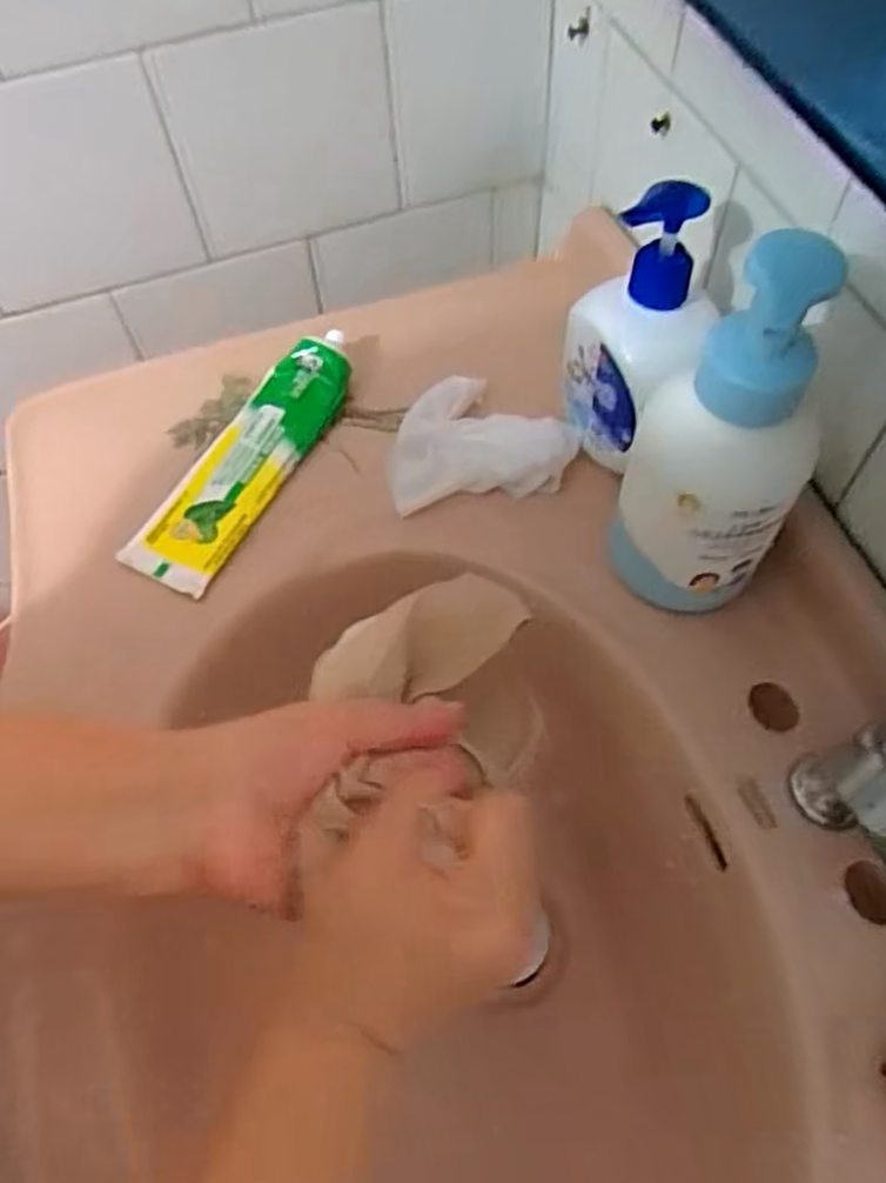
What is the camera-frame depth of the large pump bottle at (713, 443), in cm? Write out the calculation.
Edges: (833, 242), (633, 595)
Actual size across the line of sight: about 19.2 cm
Apparent size = sqrt((833 - 633)^2 + (595 - 242)^2) = 406 px
Focal length: about 840 px
Distance from the camera = focal length * actual size / apparent size = 840 * 19.2 / 406 = 39.7 cm
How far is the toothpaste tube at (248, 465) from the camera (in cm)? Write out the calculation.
Edges: (343, 335), (144, 577)
Actual size across the line of sight: about 19.1 cm
Apparent size = sqrt((343 - 144)^2 + (577 - 335)^2) = 313 px
Distance from the camera = focal length * actual size / apparent size = 840 * 19.1 / 313 = 51.3 cm
